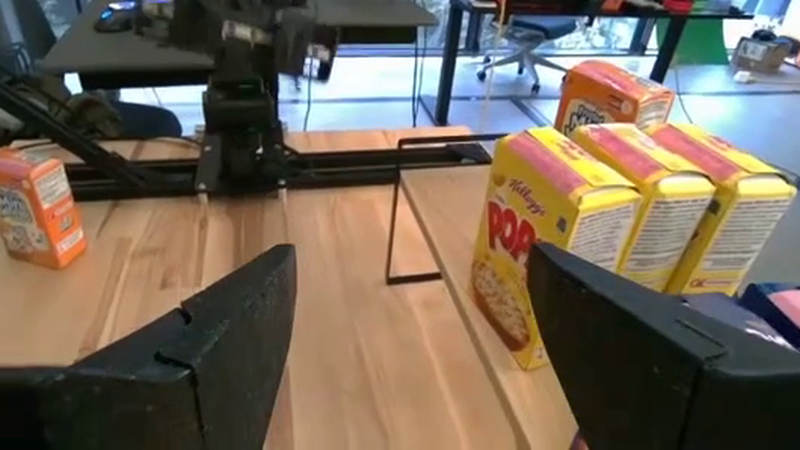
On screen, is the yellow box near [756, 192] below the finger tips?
No.

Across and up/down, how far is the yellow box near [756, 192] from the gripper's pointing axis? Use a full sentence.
It's 187 millimetres to the right and 39 millimetres down in the gripper's frame.

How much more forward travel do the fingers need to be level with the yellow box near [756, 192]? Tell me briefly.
I'd say 136 millimetres.

